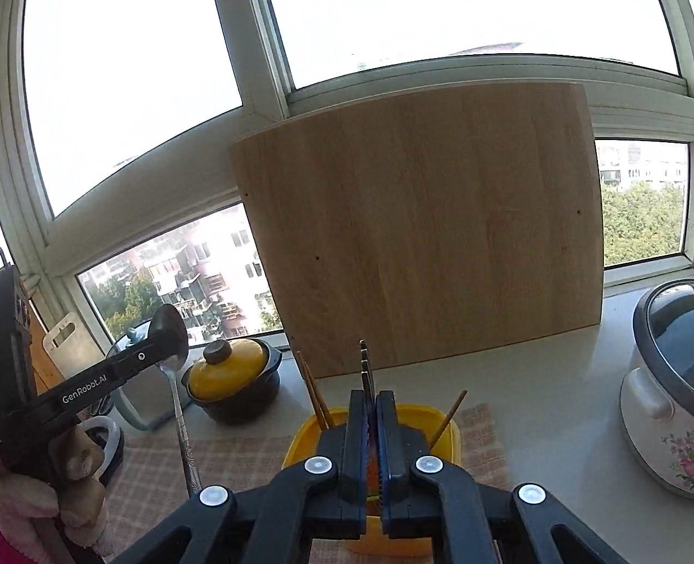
Tell me which of the spot at pixel (615, 181) and the yellow plastic holder at (302, 444) sits nearer to the lens. Answer in a sentence.

Of the spot at pixel (615, 181) and the yellow plastic holder at (302, 444), the shallower in depth is the yellow plastic holder at (302, 444).

Report the point-to-point distance between the spot at pixel (615, 181) and the spot at pixel (584, 379). Answer in a sentence.

The spot at pixel (615, 181) and the spot at pixel (584, 379) are 42.1cm apart.

If I'm looking through this camera, how far away is the metal spoon at (174, 368)? Answer in a sentence.

The metal spoon at (174, 368) lies at roughly 22.2cm from the camera.

Answer this for the image: the spot at pixel (606, 519) closer to the camera than the spot at pixel (545, 266)? True or false?

True.

